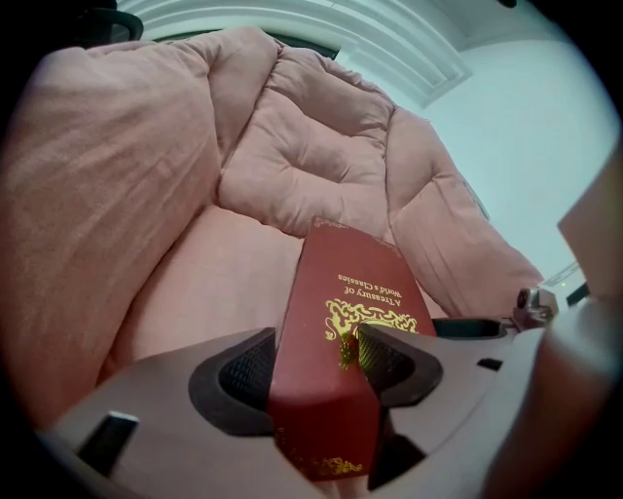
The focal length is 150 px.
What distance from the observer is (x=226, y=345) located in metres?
0.068

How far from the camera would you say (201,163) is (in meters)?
0.118

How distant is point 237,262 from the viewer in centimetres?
12.6

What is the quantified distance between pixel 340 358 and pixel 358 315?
0.041m

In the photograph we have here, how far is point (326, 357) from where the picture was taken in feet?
0.336

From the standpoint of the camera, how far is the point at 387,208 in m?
0.320

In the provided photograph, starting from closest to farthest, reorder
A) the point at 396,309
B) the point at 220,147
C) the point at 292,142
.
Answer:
the point at 396,309 < the point at 220,147 < the point at 292,142

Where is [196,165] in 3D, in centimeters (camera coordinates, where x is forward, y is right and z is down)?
(10.7, -11.3, -8.4)

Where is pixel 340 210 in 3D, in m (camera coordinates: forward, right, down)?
(0.289, 0.056, -0.086)

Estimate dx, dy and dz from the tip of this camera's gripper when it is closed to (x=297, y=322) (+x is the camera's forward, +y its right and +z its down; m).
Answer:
(0.002, -0.020, 0.003)

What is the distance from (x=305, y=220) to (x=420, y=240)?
0.227m

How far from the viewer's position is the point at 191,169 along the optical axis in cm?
9.9

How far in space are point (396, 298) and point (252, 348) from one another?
0.488ft

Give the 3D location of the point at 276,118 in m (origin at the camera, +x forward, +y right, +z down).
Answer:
(0.218, -0.068, -0.256)

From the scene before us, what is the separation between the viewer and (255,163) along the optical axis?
0.208 m

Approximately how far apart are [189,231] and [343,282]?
161 mm

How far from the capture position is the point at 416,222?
26.7 cm

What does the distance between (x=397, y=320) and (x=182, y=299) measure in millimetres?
190

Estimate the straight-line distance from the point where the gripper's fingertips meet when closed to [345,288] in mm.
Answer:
41

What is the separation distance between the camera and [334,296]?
0.431 feet

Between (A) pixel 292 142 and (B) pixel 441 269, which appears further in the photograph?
(A) pixel 292 142

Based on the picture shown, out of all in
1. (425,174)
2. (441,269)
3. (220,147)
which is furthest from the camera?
(425,174)

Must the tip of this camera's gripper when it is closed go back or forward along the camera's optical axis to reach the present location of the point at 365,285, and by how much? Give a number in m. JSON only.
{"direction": "forward", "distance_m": 0.037}

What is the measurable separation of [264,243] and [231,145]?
18.0 centimetres

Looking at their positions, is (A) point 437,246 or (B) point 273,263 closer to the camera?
(B) point 273,263

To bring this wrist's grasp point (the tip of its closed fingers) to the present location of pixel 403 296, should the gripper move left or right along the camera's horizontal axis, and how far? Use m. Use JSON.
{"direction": "right", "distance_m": 0.098}

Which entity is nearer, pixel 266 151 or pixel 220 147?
pixel 220 147
